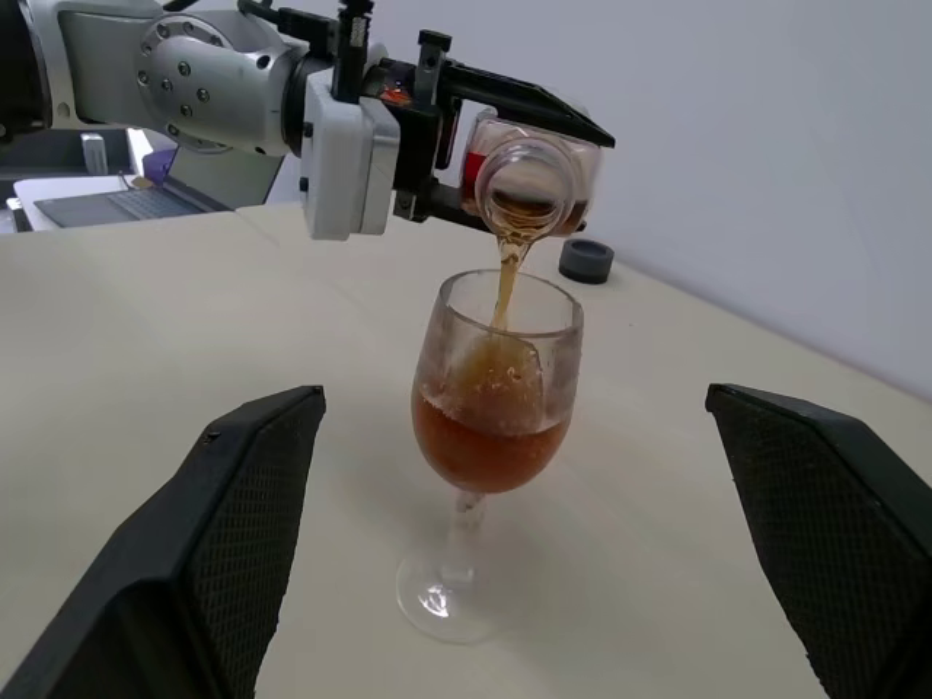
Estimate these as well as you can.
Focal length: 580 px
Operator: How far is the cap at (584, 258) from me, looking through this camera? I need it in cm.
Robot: 66.5 cm
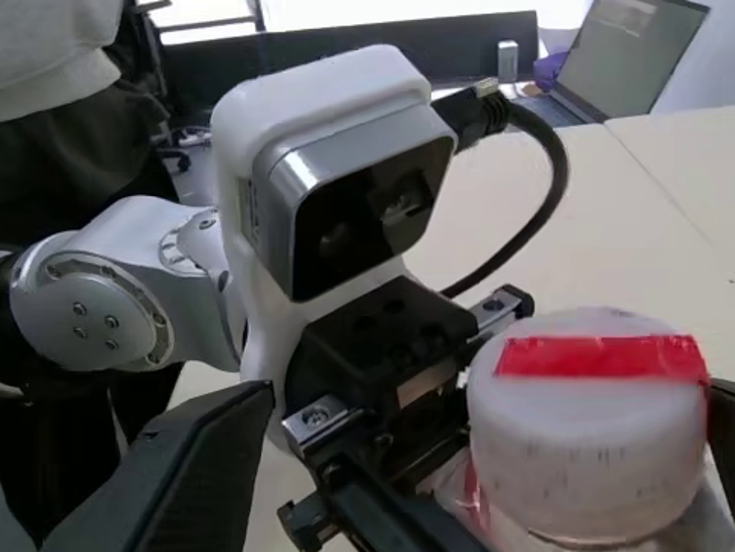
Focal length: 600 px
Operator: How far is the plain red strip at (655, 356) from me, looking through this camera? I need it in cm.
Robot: 9.9 cm
